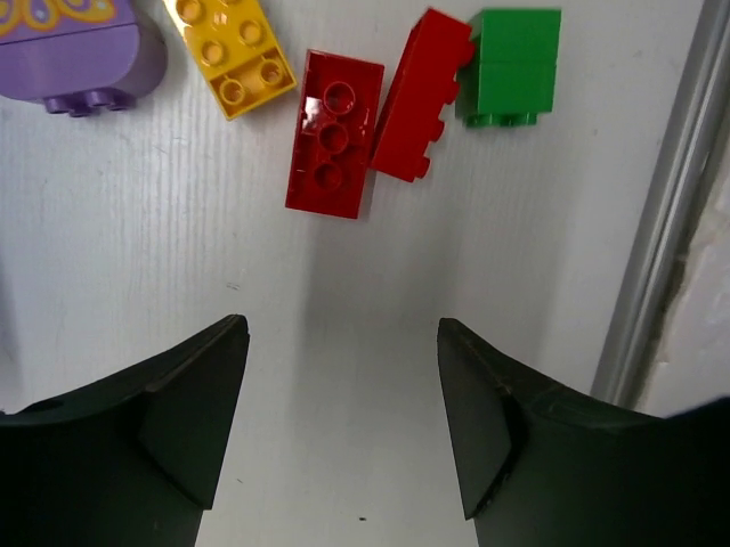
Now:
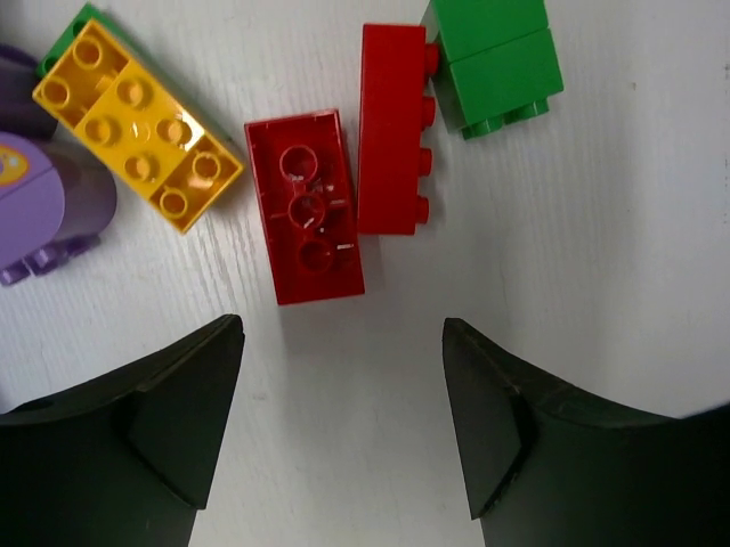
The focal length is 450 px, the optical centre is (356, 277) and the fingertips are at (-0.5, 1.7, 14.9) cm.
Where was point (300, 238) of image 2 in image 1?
[320, 158]
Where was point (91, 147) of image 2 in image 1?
[176, 20]
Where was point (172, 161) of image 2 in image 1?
[241, 57]
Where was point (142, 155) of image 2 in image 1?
[217, 42]
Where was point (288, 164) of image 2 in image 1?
[329, 95]
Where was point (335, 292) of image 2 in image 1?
[333, 211]
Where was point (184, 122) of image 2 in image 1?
[263, 28]
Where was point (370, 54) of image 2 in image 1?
[424, 31]
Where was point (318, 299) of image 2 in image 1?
[318, 212]
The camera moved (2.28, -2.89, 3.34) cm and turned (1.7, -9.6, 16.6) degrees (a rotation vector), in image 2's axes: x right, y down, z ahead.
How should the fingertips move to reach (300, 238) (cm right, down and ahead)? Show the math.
In image 1: (320, 158)
Lens distortion: small
With the camera's turn undone = (320, 158) rotated by (-1.7, 9.6, -16.6) degrees = (364, 177)
Disparity in x = 364 − 300 = 64 px
Pixels from centre = 364 − 356 = 8 px
Depth = (focal length × move right − pixels from centre × move ahead) ÷ disparity = (450 × 2.28 − 8 × 3.34) ÷ 64 = (1026 − 26.72) ÷ 64 = 999.28 ÷ 64 = 15.6 cm
Right of the camera = (x − centre x) × depth ÷ focal length = (300 − 356) × 15.6 ÷ 450 = -1.9 cm
Down from the camera = (y − centre y) × depth ÷ focal length = (238 − 277) × 15.6 ÷ 450 = -1.4 cm
From the fingertips = (right, down, depth) − fingertips = (-1.9, -1.4, 15.6) − (-0.5, 1.7, 14.9) = (-1.4, -3.1, 0.7) cm
Would closing now pinch that exact spot? no
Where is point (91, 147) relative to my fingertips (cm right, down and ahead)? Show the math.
In image 1: (176, 20)
Lens distortion: small
With the camera's turn undone = (176, 20) rotated by (-1.7, 9.6, -16.6) degrees = (202, 99)
Disparity in x = 202 − 91 = 111 px
Pixels from centre = 202 − 356 = -154 px
Depth = (focal length × move right − pixels from centre × move ahead) ÷ disparity = (450 × 2.28 − (-154) × 3.34) ÷ 111 = (1026 − (-514.36)) ÷ 111 = 1540.36 ÷ 111 = 13.9 cm
Right of the camera = (x − centre x) × depth ÷ focal length = (91 − 356) × 13.9 ÷ 450 = -8.2 cm
Down from the camera = (y − centre y) × depth ÷ focal length = (147 − 277) × 13.9 ÷ 450 = -4.0 cm
From the fingertips = (right, down, depth) − fingertips = (-8.2, -4.0, 13.9) − (-0.5, 1.7, 14.9) = (-7.7, -5.7, -1.0) cm
Would closing now pinch that exact spot? no
